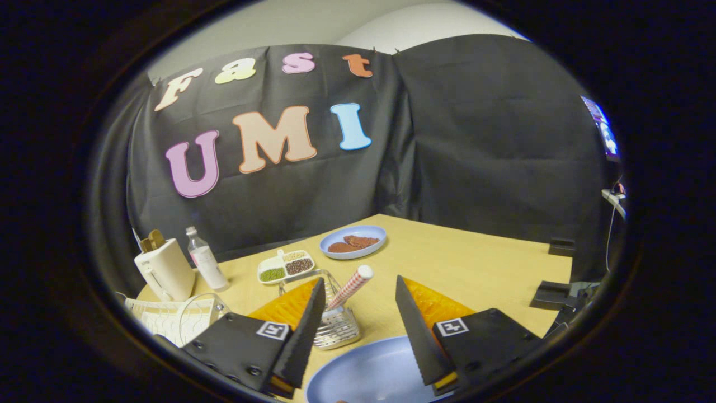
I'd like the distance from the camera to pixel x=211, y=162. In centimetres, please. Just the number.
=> 56.3
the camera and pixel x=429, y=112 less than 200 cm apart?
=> yes
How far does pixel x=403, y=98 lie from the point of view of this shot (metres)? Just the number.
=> 0.935
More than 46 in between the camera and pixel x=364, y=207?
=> no
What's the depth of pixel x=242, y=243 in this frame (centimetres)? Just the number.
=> 68.2
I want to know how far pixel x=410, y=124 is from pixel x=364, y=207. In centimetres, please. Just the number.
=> 64.6
